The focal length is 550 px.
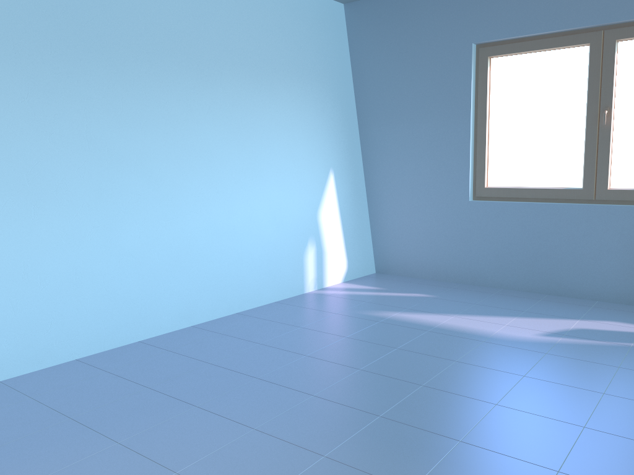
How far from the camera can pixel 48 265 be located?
289 centimetres

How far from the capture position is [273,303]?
4.17 metres

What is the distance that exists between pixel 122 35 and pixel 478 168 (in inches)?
113

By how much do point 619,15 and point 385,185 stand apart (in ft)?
7.20

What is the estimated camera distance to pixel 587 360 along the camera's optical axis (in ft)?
9.49

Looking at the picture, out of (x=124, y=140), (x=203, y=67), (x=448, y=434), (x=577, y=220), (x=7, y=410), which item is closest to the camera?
(x=448, y=434)

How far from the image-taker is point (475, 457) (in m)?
1.97

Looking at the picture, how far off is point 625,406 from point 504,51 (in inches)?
115

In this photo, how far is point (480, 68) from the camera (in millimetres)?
4435

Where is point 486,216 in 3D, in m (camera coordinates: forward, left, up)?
(4.50, -1.39, 0.17)

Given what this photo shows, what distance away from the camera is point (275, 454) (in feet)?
6.61

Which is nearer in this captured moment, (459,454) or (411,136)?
(459,454)

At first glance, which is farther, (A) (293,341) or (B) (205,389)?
(A) (293,341)

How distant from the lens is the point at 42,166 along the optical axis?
9.28 ft

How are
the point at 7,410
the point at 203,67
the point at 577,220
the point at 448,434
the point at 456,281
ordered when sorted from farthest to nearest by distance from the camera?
the point at 456,281
the point at 577,220
the point at 203,67
the point at 7,410
the point at 448,434

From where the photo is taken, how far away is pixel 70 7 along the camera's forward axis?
9.78 ft

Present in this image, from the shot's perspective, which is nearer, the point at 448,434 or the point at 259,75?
the point at 448,434

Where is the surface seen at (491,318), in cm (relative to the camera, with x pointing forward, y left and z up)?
(367, -117, -54)

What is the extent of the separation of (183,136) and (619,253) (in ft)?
10.3

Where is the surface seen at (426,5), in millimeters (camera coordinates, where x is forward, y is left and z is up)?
(4590, -919, 1938)

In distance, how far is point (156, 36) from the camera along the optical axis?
134 inches

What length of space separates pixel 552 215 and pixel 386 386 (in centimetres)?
233

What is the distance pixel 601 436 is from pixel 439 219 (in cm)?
280
